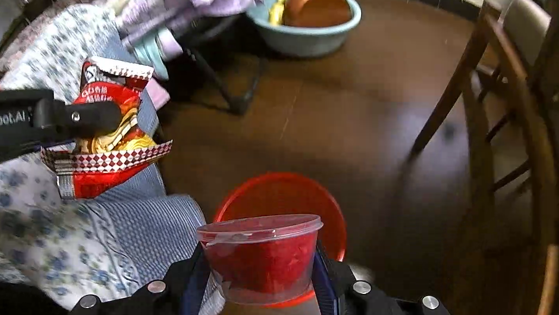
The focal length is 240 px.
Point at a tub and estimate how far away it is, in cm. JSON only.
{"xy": [263, 259], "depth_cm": 9.1}
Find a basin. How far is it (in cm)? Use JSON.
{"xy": [310, 31], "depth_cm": 57.2}
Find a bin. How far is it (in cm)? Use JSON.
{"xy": [283, 196], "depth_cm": 43.1}
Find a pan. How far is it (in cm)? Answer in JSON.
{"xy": [316, 6], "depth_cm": 55.5}
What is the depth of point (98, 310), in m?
0.06
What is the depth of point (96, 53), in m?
0.35
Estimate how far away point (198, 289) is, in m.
0.09
